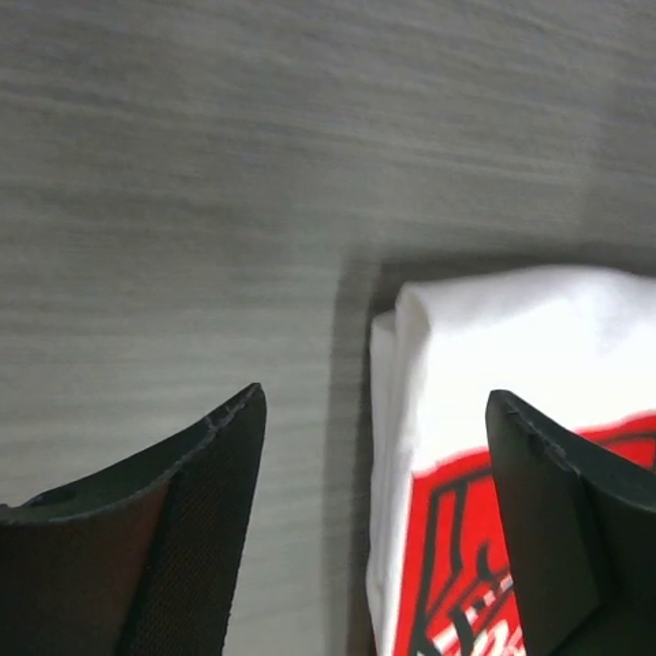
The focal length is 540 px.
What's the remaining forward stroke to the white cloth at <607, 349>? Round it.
around 7 centimetres

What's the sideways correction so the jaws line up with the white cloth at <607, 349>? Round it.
right: 10 centimetres

